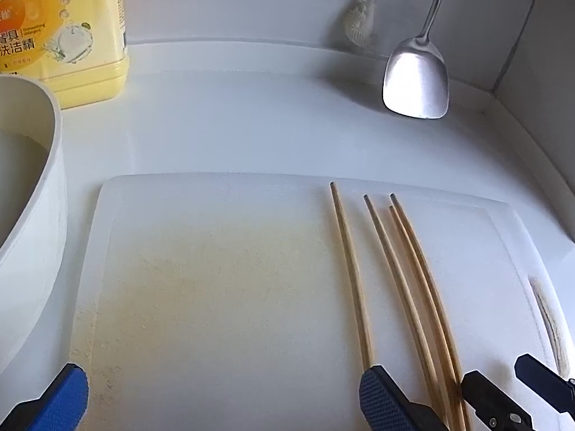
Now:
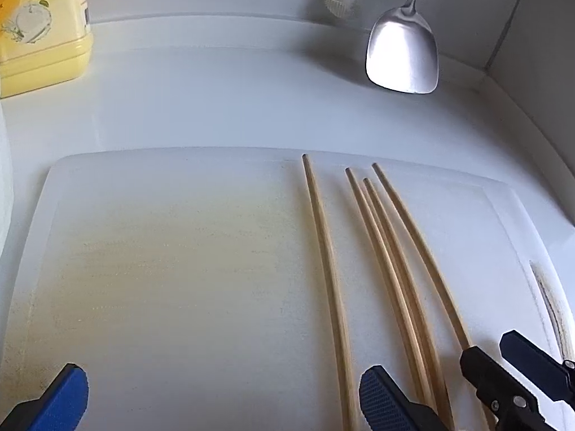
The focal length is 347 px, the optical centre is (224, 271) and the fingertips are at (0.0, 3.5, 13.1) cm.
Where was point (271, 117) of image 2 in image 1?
[299, 144]
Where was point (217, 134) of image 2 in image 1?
[252, 160]
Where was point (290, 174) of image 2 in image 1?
[320, 200]
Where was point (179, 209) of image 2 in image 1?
[225, 231]
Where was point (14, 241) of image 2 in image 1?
[71, 254]
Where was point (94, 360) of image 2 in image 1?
[154, 364]
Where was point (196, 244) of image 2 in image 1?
[242, 263]
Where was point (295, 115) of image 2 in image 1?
[320, 143]
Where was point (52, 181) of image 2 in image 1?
[105, 200]
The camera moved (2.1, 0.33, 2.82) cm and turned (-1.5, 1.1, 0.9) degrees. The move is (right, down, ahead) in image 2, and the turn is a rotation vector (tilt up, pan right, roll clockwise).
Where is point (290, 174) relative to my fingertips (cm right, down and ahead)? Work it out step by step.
In image 1: (320, 200)
Lens distortion: too large to triangulate
Depth by eye ~ 20.8 cm
Right of the camera ~ 4.1 cm
Down from the camera ~ -6.1 cm
Offset = (right, down, depth) - fingertips = (4.1, -6.1, 20.8) - (0.0, 3.5, 13.1) = (4.1, -9.6, 7.7) cm
If I closed now, would that point be between the fingertips? no
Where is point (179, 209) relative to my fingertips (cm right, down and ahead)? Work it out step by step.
In image 1: (225, 231)
Lens distortion: small
Corrected for the turn = (225, 231) rotated by (1.5, -1.1, -0.9) degrees = (218, 222)
Parallax in x = 218 - 179 = 39 px
Pixels from centre = 218 - 224 = -6 px
Depth = (focal length * move right - pixels from centre * move ahead) / parallax = (347 * 2.1 - (-6) * 2.82) / 39 = (728.7 - (-16.92)) / 39 = 745.62 / 39 = 19.1 cm
Right of the camera = (x - centre x) * depth / focal length = (179 - 224) * 19.1 / 347 = -2.5 cm
Down from the camera = (y - centre y) * depth / focal length = (209 - 271) * 19.1 / 347 = -3.4 cm
Offset = (right, down, depth) - fingertips = (-2.5, -3.4, 19.1) - (0.0, 3.5, 13.1) = (-2.5, -6.9, 6.0) cm
If I closed now, would that point be between the fingertips? no
